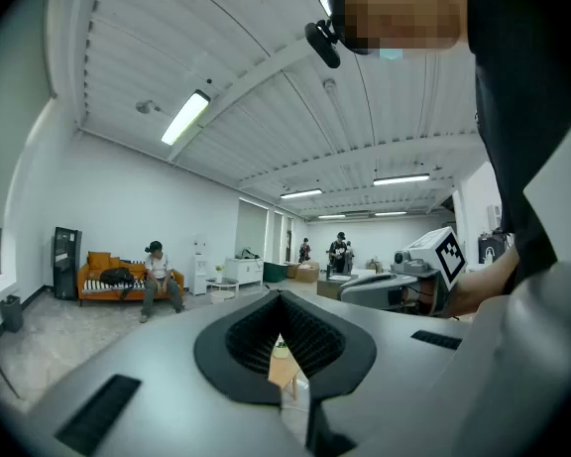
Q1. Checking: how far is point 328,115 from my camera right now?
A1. The depth of point 328,115 is 1704mm.

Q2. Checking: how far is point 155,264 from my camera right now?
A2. The depth of point 155,264 is 1894mm.

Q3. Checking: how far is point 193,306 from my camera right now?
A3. The depth of point 193,306 is 2252mm.

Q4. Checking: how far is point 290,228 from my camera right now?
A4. The depth of point 290,228 is 6097mm.

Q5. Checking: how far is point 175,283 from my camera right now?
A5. The depth of point 175,283 is 2025mm.

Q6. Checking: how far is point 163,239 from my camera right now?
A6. The depth of point 163,239 is 2536mm.

